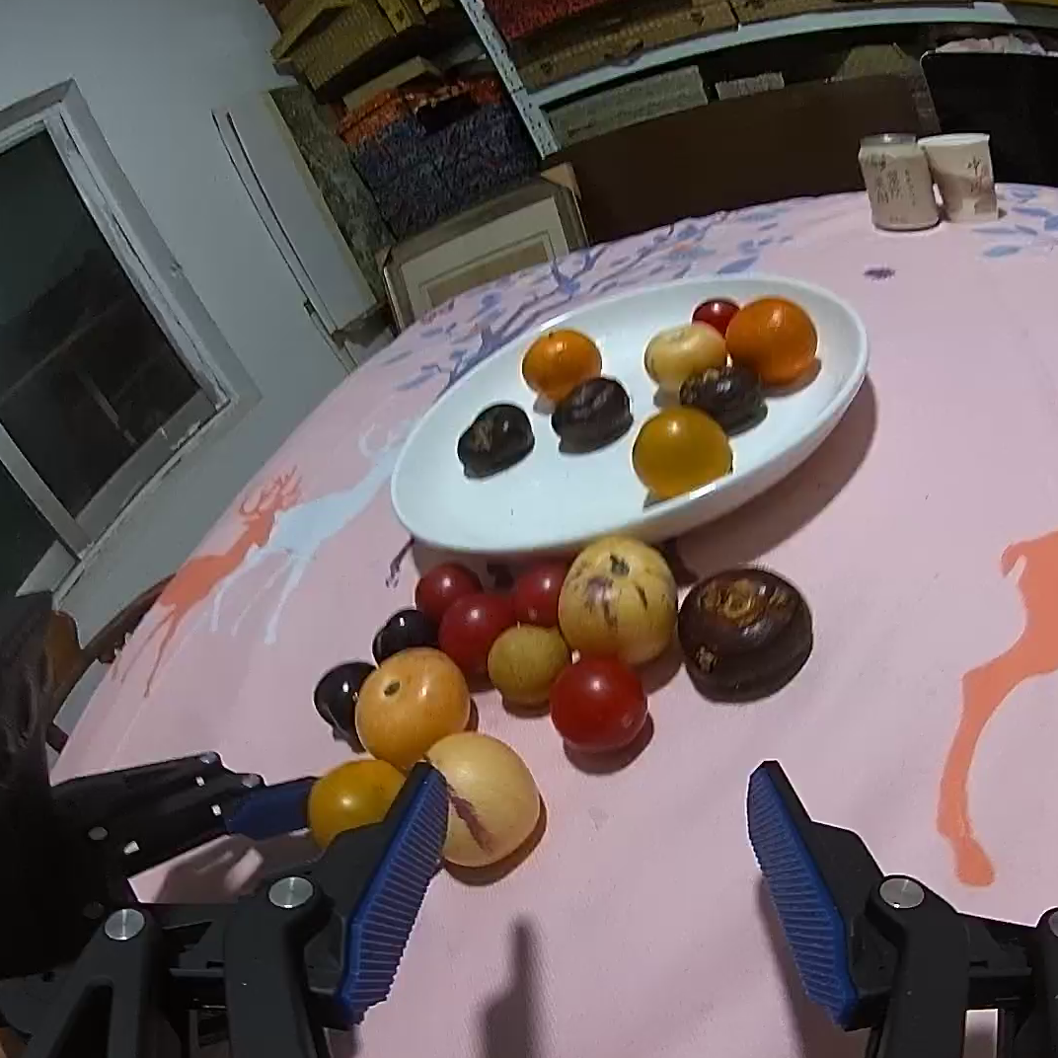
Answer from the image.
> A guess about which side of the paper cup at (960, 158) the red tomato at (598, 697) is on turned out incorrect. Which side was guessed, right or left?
right
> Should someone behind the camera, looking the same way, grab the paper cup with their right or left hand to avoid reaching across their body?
right
